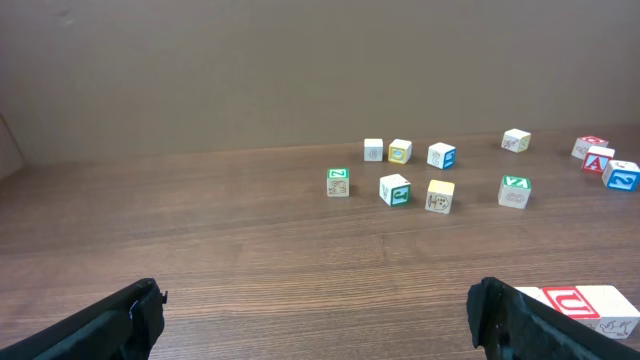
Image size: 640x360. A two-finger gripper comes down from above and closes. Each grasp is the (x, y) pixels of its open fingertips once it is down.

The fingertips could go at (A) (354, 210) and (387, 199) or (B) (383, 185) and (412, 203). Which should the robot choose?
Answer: B

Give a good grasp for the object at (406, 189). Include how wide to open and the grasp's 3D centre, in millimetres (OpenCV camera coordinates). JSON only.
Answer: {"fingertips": [[371, 198], [415, 192]], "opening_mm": 63, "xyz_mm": [101, 20, 443]}

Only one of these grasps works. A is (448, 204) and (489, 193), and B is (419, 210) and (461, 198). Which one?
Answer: B

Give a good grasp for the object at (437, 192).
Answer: [[419, 198], [459, 206]]

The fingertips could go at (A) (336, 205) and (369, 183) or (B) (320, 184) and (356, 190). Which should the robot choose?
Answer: B

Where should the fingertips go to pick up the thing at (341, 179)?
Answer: [[320, 187], [356, 187]]

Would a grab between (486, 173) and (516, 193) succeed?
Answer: No

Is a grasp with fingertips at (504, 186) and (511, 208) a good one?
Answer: Yes

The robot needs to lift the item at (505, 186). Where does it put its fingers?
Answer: [[490, 193], [535, 201]]

